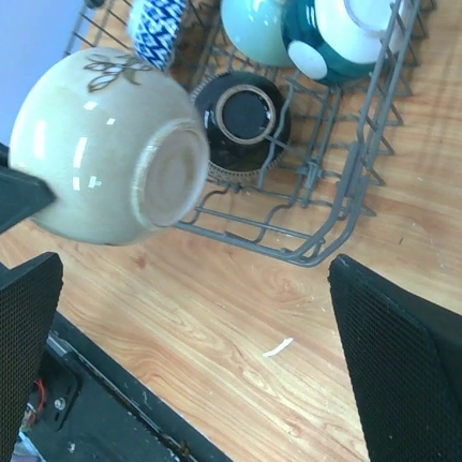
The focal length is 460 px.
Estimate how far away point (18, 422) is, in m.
0.117
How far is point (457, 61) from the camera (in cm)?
40.2
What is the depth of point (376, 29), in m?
0.366
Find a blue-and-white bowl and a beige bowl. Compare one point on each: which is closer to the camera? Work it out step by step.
Blue-and-white bowl: pixel (158, 9), depth ≈ 53.1 cm
Beige bowl: pixel (107, 135), depth ≈ 21.9 cm
Comparison: 21.9 < 53.1
Answer: beige bowl
